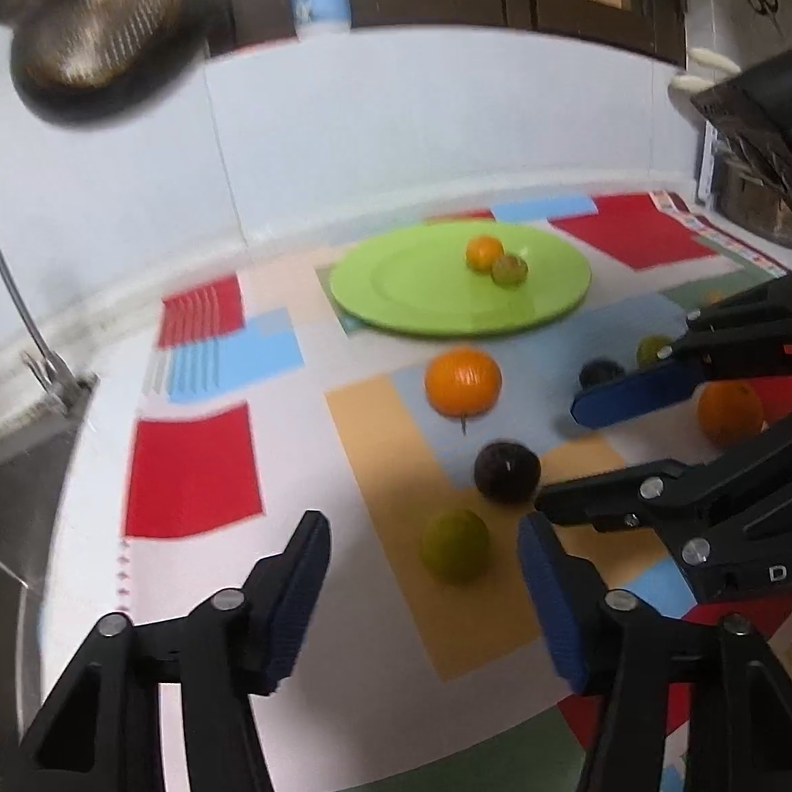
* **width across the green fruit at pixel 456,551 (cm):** 2.8
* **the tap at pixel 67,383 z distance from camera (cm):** 29.0
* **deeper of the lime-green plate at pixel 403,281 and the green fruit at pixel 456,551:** lime-green plate
